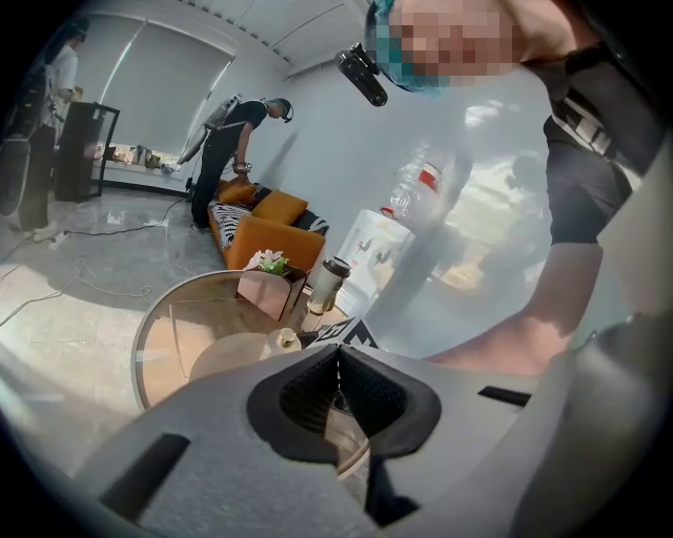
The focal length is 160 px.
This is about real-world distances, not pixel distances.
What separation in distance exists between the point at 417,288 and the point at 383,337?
0.41 metres

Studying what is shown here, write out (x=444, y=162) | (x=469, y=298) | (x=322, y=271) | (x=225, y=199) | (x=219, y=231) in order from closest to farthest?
(x=322, y=271) < (x=444, y=162) < (x=469, y=298) < (x=219, y=231) < (x=225, y=199)

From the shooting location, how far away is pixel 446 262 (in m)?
0.79

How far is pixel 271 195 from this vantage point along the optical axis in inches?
56.81

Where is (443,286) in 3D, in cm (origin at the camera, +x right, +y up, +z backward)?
(61.5, -10.3, -79.6)

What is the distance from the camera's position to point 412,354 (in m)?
0.88

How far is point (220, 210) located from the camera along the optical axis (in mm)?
1150

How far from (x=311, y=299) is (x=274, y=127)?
2.82m

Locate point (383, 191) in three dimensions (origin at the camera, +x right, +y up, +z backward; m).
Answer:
(0.333, 0.533, -1.007)

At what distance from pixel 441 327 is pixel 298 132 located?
2392 mm

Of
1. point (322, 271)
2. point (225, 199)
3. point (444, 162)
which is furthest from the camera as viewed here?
point (225, 199)

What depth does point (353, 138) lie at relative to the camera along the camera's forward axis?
1.12 metres

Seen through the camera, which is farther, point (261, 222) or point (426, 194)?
point (261, 222)

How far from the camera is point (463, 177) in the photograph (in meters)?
0.70

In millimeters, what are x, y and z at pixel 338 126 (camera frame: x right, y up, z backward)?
(27, 1364, -1214)

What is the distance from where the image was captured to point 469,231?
70.6cm

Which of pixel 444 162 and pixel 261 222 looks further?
pixel 261 222

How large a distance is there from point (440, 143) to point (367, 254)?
2.995 ft

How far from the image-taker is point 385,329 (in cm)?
99.1

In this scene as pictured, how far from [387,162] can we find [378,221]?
2.077 feet

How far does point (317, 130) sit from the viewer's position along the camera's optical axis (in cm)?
137.1

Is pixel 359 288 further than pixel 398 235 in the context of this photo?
Yes

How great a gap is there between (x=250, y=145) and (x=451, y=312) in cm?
383.9
